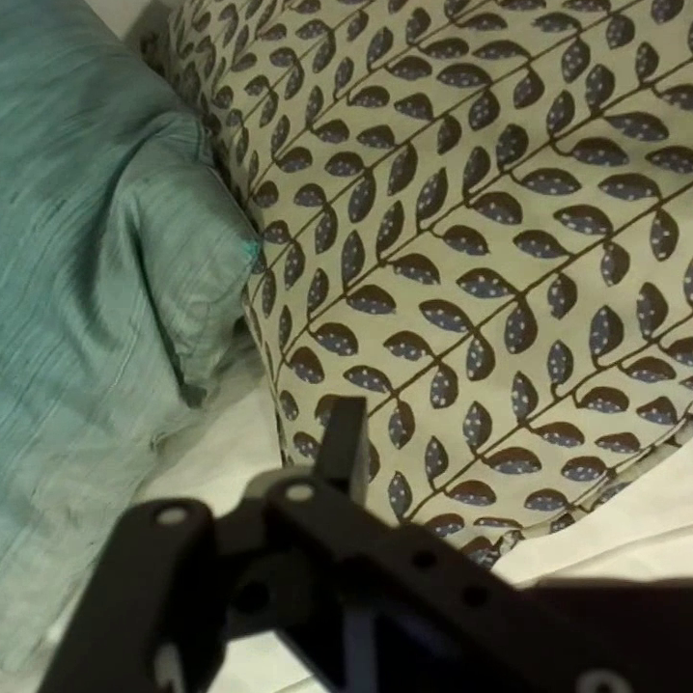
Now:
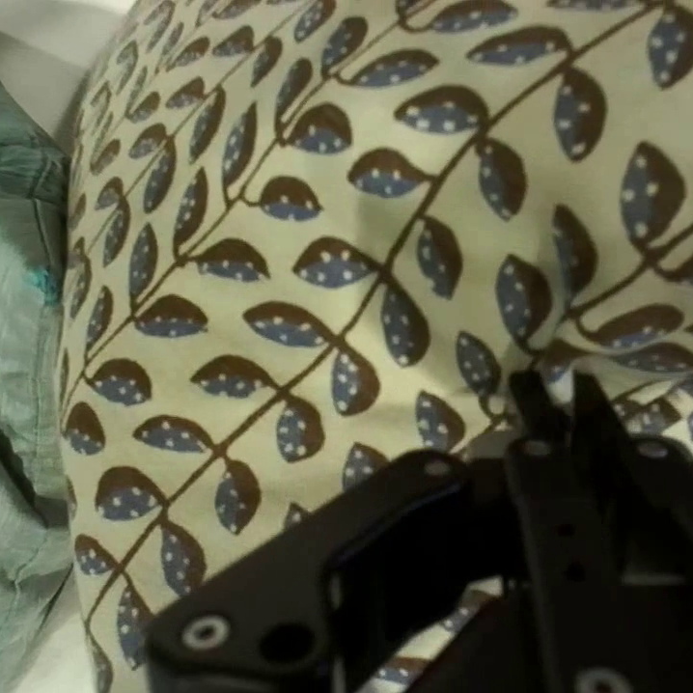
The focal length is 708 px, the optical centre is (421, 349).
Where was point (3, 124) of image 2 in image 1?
[151, 85]
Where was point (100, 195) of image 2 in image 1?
[299, 193]
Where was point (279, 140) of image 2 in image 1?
[465, 203]
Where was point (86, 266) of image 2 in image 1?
[296, 248]
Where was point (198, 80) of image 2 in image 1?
[388, 125]
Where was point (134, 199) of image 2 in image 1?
[339, 208]
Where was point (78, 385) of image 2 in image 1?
[302, 334]
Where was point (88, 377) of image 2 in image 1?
[311, 331]
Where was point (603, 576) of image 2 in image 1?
on the gripper
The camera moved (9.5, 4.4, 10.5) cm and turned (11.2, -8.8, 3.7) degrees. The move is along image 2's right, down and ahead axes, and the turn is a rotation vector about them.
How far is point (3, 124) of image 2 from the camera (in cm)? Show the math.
In image 1: (151, 85)
Lens distortion: small
Without the rotation = (151, 85) rotated by (-11.2, 8.8, -3.7) degrees = (269, 255)
Parallax in x = 269 − 3 = 266 px
Pixels from centre = 269 − 421 = -152 px
Depth = (focal length × move right − pixels from centre × move ahead) ÷ parallax = (708 × 9.5 − (-152) × 10.5) ÷ 266 = (6726 − (-1596)) ÷ 266 = 8322 ÷ 266 = 31.3 cm
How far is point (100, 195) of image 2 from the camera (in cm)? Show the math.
In image 1: (299, 193)
Lens distortion: small
Without the rotation = (299, 193) rotated by (-11.2, 8.8, -3.7) degrees = (406, 340)
Parallax in x = 406 − 100 = 306 px
Pixels from centre = 406 − 421 = -15 px
Depth = (focal length × move right − pixels from centre × move ahead) ÷ parallax = (708 × 9.5 − (-15) × 10.5) ÷ 306 = (6726 − (-157.5)) ÷ 306 = 6883.5 ÷ 306 = 22.5 cm
